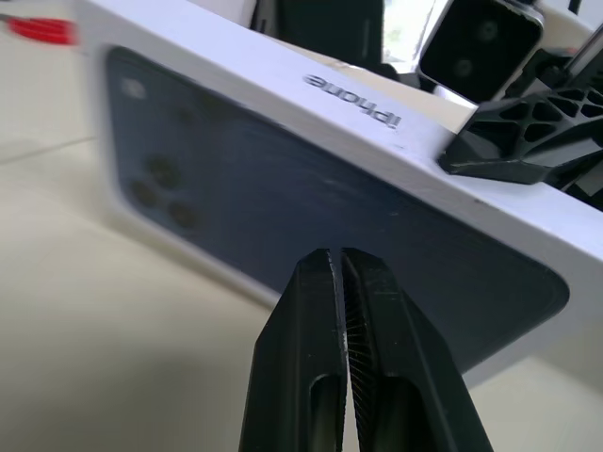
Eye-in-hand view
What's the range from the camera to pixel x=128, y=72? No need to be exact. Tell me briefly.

It's roughly 12cm from the lens.

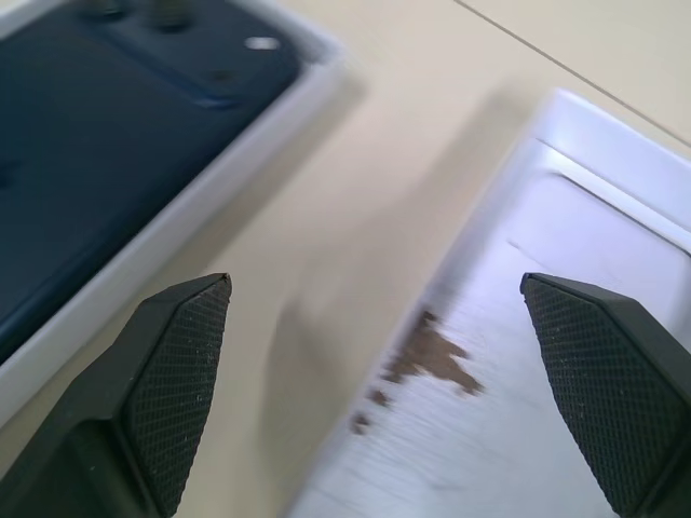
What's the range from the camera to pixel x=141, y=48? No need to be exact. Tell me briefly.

It's roughly 14cm from the lens.

